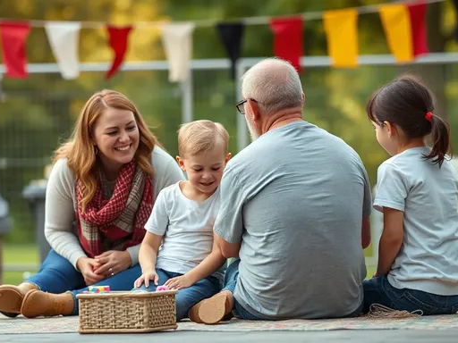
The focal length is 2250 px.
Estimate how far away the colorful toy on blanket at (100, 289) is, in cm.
1003.1
